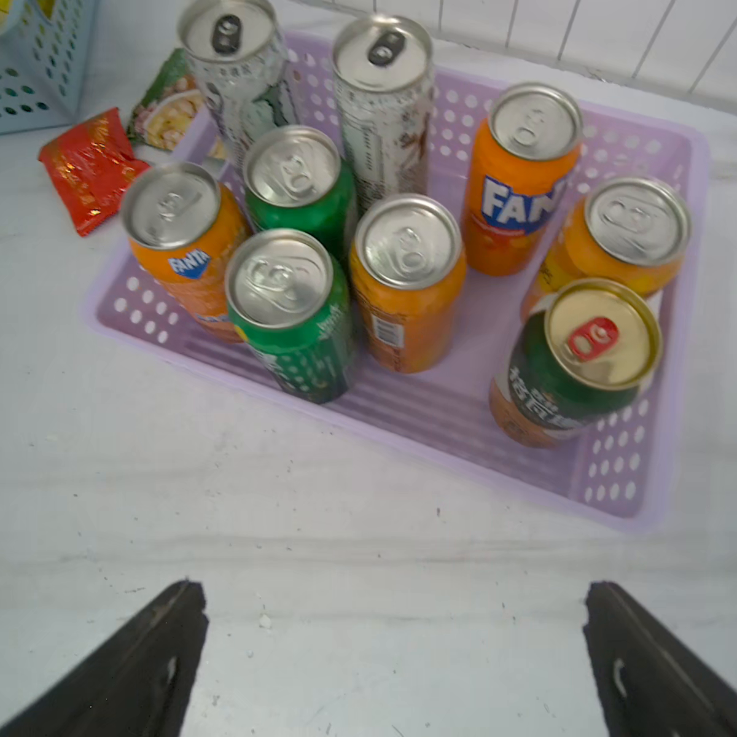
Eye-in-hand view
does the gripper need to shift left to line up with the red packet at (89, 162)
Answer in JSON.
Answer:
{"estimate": true}
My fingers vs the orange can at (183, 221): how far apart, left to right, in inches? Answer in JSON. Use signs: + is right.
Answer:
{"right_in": -4.6}
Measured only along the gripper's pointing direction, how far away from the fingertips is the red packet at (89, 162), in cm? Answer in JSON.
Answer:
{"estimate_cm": 34.1}
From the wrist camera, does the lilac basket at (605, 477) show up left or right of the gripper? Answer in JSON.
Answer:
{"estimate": "right"}
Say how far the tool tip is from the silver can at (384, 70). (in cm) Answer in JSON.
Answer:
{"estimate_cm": 22.9}
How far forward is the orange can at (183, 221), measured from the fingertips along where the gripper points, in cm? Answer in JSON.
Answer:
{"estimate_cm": 17.1}
